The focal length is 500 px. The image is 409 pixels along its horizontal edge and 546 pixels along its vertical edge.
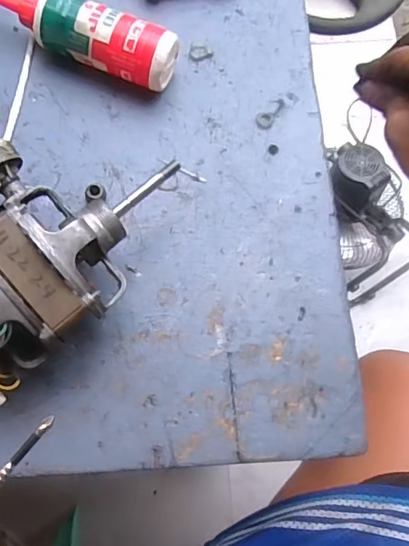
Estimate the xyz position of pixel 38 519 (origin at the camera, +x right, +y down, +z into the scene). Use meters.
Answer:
(-0.298, 0.444, 0.839)

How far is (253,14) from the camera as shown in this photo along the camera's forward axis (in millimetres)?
443

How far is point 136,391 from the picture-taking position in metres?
0.34

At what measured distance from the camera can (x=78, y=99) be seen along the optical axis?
40.2 cm

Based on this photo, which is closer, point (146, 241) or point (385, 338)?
point (146, 241)

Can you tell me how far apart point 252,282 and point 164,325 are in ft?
0.24

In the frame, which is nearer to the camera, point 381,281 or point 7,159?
point 7,159

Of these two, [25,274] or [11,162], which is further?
[11,162]

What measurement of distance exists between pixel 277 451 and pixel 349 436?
50 millimetres

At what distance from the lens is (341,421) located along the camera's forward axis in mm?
342

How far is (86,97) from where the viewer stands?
15.86 inches

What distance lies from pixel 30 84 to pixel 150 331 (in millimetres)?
222

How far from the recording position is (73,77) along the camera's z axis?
0.41m

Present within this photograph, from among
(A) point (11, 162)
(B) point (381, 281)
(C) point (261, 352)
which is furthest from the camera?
(B) point (381, 281)

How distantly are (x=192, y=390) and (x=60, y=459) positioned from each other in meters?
0.10

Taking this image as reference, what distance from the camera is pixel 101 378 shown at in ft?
1.11

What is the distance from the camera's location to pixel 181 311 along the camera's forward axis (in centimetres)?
35.8

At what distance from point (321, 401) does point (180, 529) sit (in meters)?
0.70

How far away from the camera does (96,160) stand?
39.0cm

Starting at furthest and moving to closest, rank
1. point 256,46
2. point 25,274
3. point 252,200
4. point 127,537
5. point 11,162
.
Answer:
point 127,537 > point 256,46 > point 252,200 > point 11,162 > point 25,274

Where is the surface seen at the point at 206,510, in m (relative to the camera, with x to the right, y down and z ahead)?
(0.003, 0.455, 0.920)

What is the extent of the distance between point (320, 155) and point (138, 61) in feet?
0.51

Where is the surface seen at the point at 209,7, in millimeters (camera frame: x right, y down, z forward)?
(2, -220, 442)
